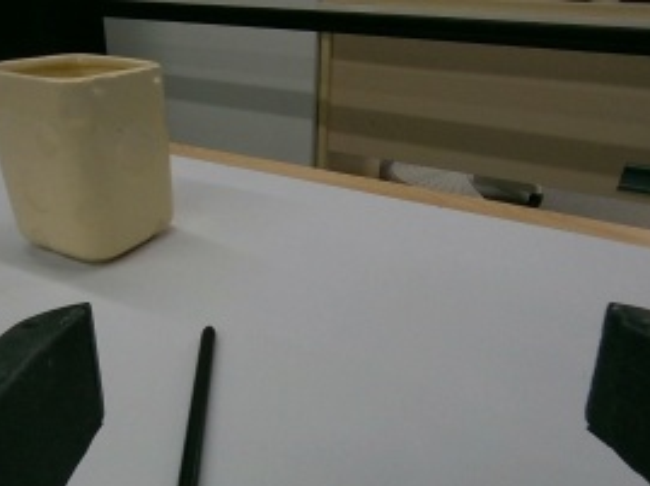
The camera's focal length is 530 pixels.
Judging by the image, how wide do you think the cup is?
[1] 0.098 m [2] 0.407 m [3] 0.200 m
Answer: 1
